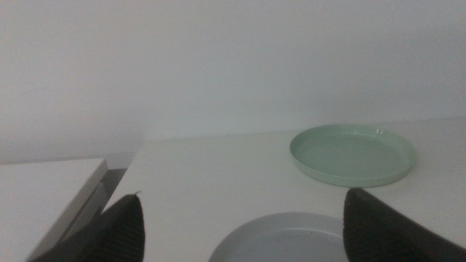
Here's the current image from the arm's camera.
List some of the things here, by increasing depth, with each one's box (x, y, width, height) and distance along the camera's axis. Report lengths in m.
1. gray plate: [209, 213, 138, 49], 0.365 m
2. green plate: [291, 124, 125, 63], 0.539 m

